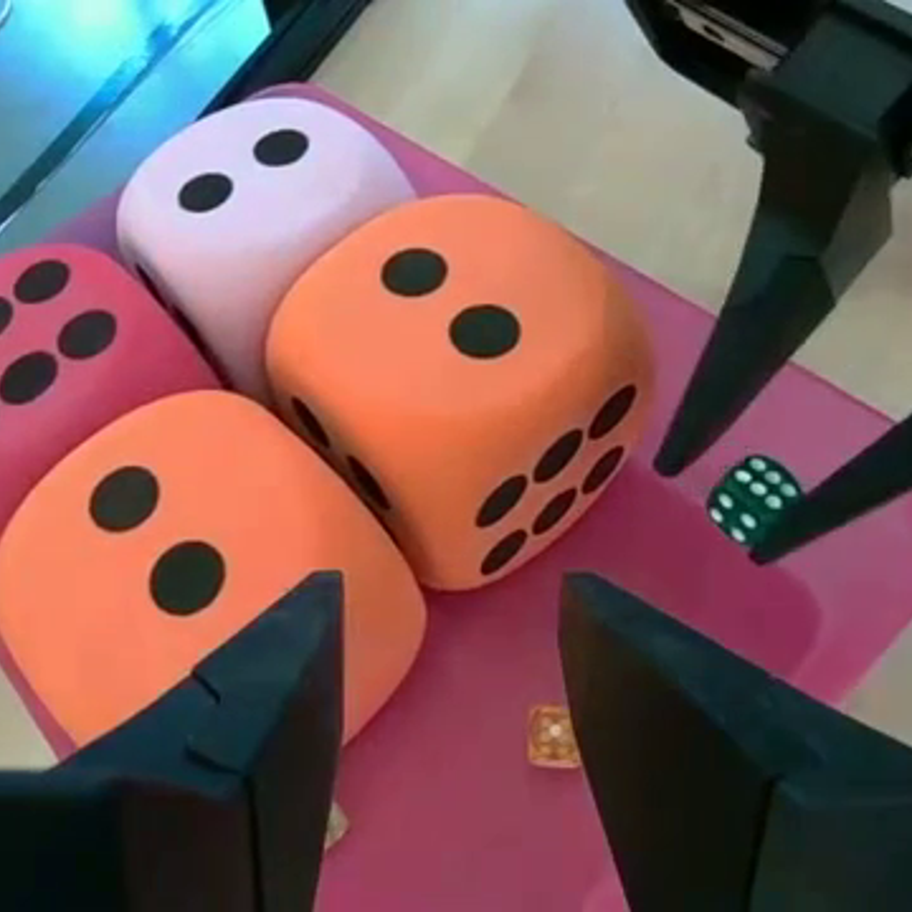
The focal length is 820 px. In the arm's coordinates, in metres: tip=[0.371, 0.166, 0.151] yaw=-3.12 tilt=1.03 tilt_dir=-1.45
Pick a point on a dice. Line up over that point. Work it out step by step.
Dice: at (457, 350)
Spot straight below the gripper: (488, 871)
Error right in the picture ~ 0.005 m (measured parallel to the ground, though from here the point appears left of the landing spot)
Error up in the picture ~ 0.087 m
Picture right, in the arm's axes = (cos(yaw), sin(yaw)) = (cos(-3.12), sin(-3.12)) = (-1.000, -0.022)
Picture up, in the arm's axes = (-sin(yaw), cos(yaw)) = (0.022, -1.000)
Move = error right * picture right + error up * picture up = 0.005 * (-1.000, -0.022) + 0.087 * (0.022, -1.000) = (-0.003, -0.087) m
Target = tip + move = (0.371, 0.166) + (-0.003, -0.087) = (0.368, 0.079) m
Distance to move = sqrt((-0.003)**2 + (-0.087)**2) = 0.087 m
Lined up before the move (within 0.02 m)? 0.087 >= 0.02, so no
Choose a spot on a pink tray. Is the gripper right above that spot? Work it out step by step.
Pink tray: at (475, 837)
Spot straight below the gripper: (488, 871)
Error right in the picture ~ -0.003 m
Error up in the picture ~ 0.009 m
Picture right, in the arm's axes = (cos(yaw), sin(yaw)) = (cos(-3.12), sin(-3.12)) = (-1.000, -0.022)
Picture up, in the arm's axes = (-sin(yaw), cos(yaw)) = (0.022, -1.000)
Move = error right * picture right + error up * picture up = -0.003 * (-1.000, -0.022) + 0.009 * (0.022, -1.000) = (0.003, -0.009) m
Target = tip + move = (0.371, 0.166) + (0.003, -0.009) = (0.374, 0.157) m
Distance to move = sqrt(0.003**2 + (-0.009)**2) = 0.009 m
Lined up (within 0.02 m)? 0.009 < 0.02, so yes
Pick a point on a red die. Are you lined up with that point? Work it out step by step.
Red die: at (41, 345)
Spot straight below the gripper: (488, 871)
Error right in the picture ~ -0.105 m
Error up in the picture ~ 0.108 m
Picture right, in the arm's axes = (cos(yaw), sin(yaw)) = (cos(-3.12), sin(-3.12)) = (-1.000, -0.022)
Picture up, in the arm's axes = (-sin(yaw), cos(yaw)) = (0.022, -1.000)
Move = error right * picture right + error up * picture up = -0.105 * (-1.000, -0.022) + 0.108 * (0.022, -1.000) = (0.107, -0.106) m
Target = tip + move = (0.371, 0.166) + (0.107, -0.106) = (0.478, 0.060) m
Distance to move = sqrt(0.107**2 + (-0.106)**2) = 0.151 m
Lined up (within 0.02 m)? 0.151 >= 0.02, so no
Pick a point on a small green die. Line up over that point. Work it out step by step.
Small green die: at (756, 490)
Spot straight below the gripper: (488, 871)
Error right in the picture ~ 0.072 m
Error up in the picture ~ 0.062 m
Picture right, in the arm's axes = (cos(yaw), sin(yaw)) = (cos(-3.12), sin(-3.12)) = (-1.000, -0.022)
Picture up, in the arm's axes = (-sin(yaw), cos(yaw)) = (0.022, -1.000)
Move = error right * picture right + error up * picture up = 0.072 * (-1.000, -0.022) + 0.062 * (0.022, -1.000) = (-0.071, -0.064) m
Target = tip + move = (0.371, 0.166) + (-0.071, -0.064) = (0.300, 0.102) m
Distance to move = sqrt((-0.071)**2 + (-0.064)**2) = 0.096 m
Lined up before the move (within 0.02 m)? 0.096 >= 0.02, so no
